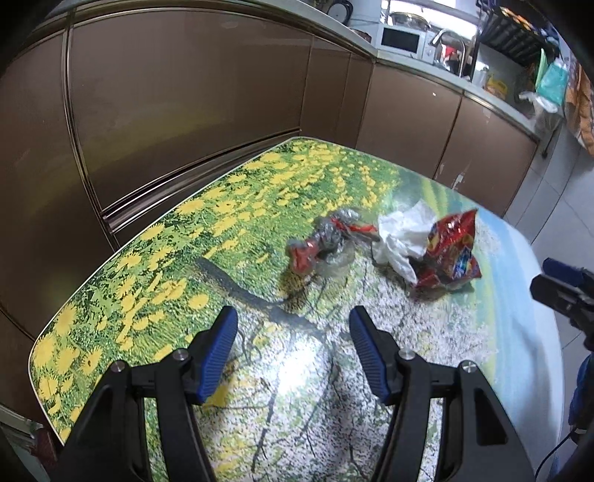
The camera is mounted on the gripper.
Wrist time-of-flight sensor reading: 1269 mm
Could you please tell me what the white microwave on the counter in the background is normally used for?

It is normally used for heating or cooking food.

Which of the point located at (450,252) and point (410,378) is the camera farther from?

The point located at (450,252).

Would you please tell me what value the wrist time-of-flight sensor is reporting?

The wrist time-of-flight sensor is reporting 1269 mm.

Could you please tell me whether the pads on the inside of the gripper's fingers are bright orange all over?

The pads on the gripper's fingers are actually blue, not orange.

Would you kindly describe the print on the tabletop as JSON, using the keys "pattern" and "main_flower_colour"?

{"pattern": "floral", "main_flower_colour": "yellow"}

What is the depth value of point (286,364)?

About 13.6 cm.

